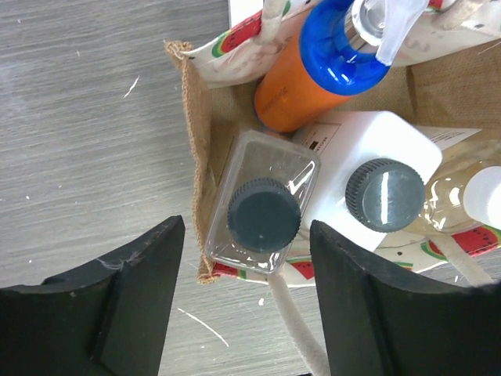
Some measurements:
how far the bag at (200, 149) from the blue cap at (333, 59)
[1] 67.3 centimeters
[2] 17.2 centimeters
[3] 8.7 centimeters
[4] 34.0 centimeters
[3] 8.7 centimeters
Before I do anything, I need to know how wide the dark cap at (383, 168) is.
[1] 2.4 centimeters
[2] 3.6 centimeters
[2] 3.6 centimeters
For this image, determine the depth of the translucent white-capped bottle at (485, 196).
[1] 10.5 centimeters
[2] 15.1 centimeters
[2] 15.1 centimeters
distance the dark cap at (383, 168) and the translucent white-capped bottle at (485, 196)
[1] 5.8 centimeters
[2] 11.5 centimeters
[1] 5.8 centimeters
